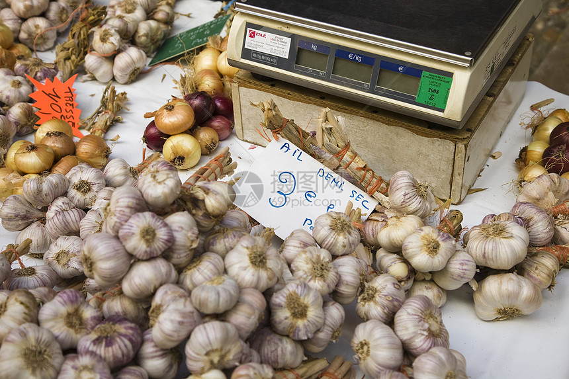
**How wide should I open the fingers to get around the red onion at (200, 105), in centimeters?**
4.8

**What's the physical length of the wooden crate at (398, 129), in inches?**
15.5

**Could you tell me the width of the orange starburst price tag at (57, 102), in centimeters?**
9.8

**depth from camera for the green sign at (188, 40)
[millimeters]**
1444

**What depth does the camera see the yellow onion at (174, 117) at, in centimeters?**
120.4

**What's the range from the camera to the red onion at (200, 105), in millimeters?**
1244

